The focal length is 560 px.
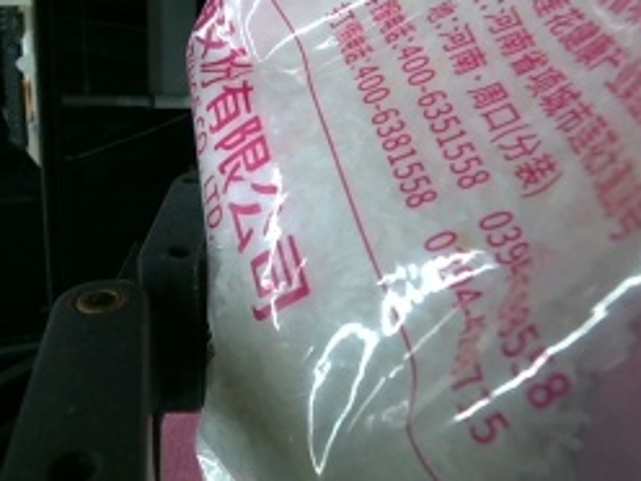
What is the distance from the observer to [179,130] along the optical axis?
1605 mm

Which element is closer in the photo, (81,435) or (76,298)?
(81,435)

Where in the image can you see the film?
[515,226]

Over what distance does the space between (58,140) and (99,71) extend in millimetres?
464

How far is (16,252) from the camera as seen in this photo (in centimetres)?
151.6

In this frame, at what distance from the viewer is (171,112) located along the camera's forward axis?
156.5cm

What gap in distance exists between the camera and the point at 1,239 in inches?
58.67

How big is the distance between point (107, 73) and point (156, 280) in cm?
150.1

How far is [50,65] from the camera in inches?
38.63

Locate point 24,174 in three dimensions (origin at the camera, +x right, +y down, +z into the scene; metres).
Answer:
(-0.796, -0.177, 1.455)

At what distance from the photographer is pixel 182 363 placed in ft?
0.28

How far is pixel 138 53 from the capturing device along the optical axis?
1.46 meters

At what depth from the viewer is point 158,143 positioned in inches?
62.45

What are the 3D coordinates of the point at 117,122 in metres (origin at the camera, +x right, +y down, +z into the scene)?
(-0.546, -0.316, 1.466)

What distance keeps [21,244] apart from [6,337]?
263 mm
